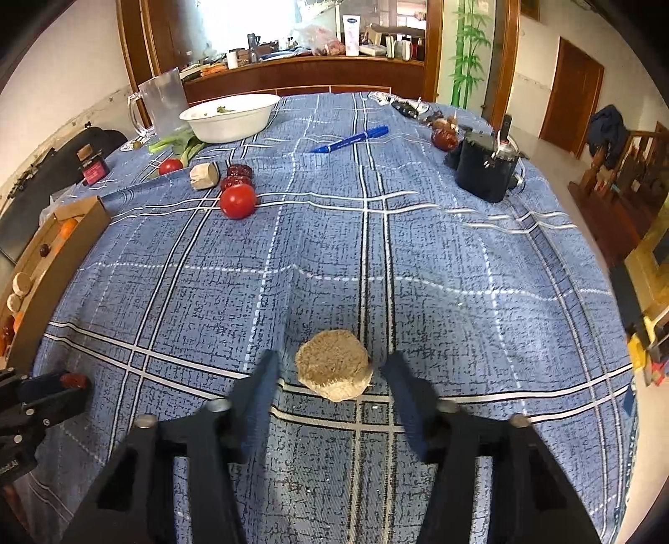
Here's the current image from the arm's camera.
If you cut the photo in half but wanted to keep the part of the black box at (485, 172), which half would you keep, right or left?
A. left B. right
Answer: B
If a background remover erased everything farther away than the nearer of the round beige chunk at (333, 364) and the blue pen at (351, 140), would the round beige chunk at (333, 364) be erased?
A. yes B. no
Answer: B
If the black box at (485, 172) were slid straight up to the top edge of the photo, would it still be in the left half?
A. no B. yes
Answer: A
